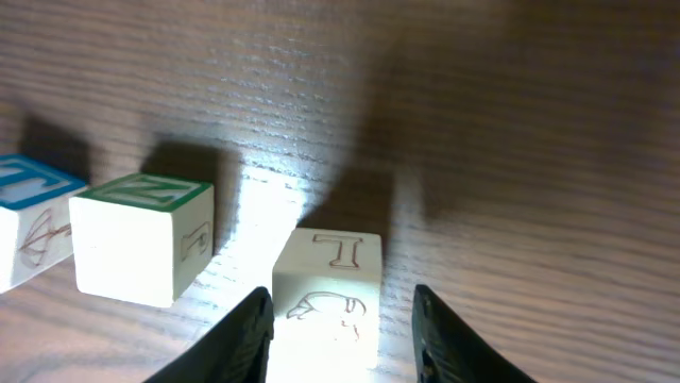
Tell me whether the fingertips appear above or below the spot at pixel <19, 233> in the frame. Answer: below
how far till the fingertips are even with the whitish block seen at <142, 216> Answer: 1.0 centimeters
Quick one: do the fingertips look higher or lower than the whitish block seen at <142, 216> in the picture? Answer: lower
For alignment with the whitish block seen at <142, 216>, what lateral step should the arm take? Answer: 5.3 centimeters left
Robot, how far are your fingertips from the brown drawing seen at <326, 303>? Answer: 0.6 centimeters
